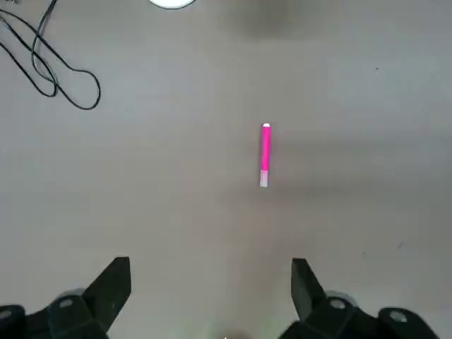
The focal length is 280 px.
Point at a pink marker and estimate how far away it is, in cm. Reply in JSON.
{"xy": [265, 127], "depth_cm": 55.9}
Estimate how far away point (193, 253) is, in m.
0.63
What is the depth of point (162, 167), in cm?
58.6
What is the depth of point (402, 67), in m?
0.55
